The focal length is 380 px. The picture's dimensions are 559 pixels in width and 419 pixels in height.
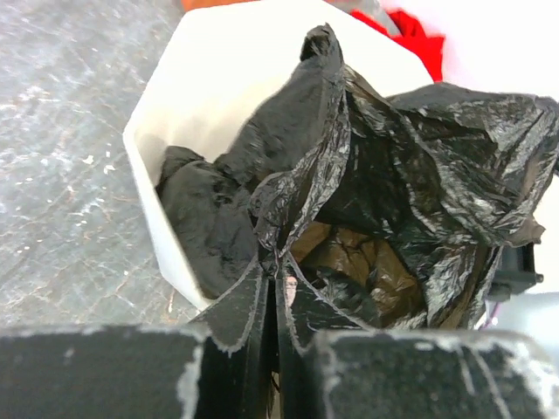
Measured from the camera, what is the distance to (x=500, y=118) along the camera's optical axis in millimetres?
208

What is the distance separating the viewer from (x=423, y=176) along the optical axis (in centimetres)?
21.1

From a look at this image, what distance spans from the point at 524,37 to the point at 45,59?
703mm

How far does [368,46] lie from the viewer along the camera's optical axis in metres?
0.263

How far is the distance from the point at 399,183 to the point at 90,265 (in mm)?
348

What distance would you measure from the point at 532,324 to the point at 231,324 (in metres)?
0.705

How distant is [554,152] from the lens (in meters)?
0.216

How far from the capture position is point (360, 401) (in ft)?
0.097

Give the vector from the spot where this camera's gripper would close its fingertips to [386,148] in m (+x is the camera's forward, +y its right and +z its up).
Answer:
(0.067, 0.064, 0.054)

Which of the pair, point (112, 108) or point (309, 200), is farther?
point (112, 108)

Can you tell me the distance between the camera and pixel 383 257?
8.71 inches

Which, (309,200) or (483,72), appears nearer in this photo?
(309,200)

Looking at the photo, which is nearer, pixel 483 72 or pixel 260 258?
pixel 260 258

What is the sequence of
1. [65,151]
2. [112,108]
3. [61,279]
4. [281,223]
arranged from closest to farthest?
[281,223]
[61,279]
[65,151]
[112,108]

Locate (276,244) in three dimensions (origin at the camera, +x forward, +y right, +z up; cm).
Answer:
(12.6, -0.1, -1.2)

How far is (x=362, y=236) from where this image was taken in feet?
0.747

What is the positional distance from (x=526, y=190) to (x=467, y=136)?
0.044 m

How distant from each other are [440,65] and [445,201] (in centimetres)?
58.9

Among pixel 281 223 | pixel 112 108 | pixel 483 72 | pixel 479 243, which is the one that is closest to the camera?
pixel 281 223

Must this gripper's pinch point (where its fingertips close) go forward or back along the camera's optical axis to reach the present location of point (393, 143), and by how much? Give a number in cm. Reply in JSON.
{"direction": "forward", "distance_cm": 6.6}

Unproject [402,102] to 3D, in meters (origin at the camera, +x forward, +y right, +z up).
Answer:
(0.225, 0.073, 0.064)

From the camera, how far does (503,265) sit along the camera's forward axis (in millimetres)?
449

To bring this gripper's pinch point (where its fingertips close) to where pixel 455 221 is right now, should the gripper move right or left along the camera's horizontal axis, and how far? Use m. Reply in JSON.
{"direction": "right", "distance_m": 0.100}

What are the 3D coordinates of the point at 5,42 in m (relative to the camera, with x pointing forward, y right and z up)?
(0.445, -0.328, 0.200)

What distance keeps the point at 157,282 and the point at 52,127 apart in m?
0.220

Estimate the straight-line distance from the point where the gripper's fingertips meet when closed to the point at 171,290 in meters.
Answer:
0.321

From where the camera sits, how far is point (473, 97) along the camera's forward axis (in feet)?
0.713
